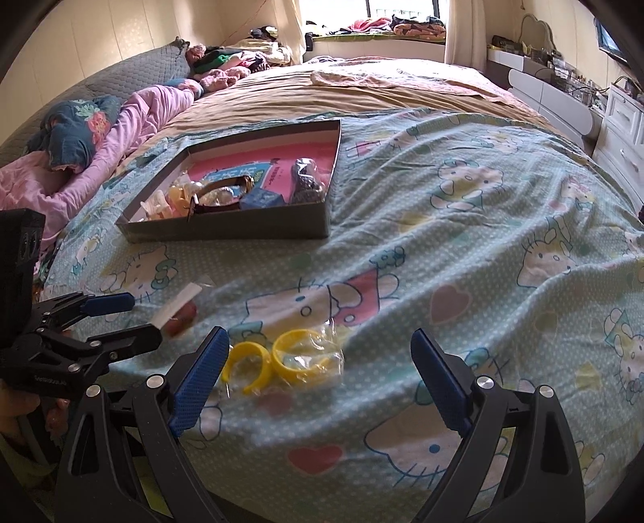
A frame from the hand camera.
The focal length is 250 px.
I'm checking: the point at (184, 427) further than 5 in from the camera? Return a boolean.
False

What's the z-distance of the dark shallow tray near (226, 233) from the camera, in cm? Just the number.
24.1

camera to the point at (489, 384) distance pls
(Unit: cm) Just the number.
6.2

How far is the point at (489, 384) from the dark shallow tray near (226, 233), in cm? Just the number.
24.7

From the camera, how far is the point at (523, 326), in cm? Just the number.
12.5

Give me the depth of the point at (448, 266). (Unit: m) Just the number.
0.184

